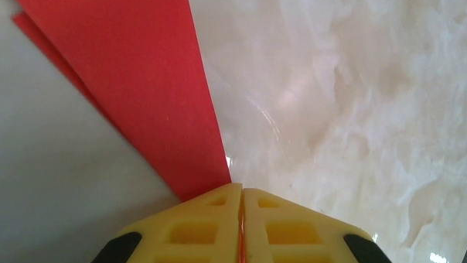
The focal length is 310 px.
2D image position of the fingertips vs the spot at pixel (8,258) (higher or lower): higher
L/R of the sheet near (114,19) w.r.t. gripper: left
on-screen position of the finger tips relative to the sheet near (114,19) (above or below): below
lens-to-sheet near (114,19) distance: 0.07 metres
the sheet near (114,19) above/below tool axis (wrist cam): 0.06 metres up
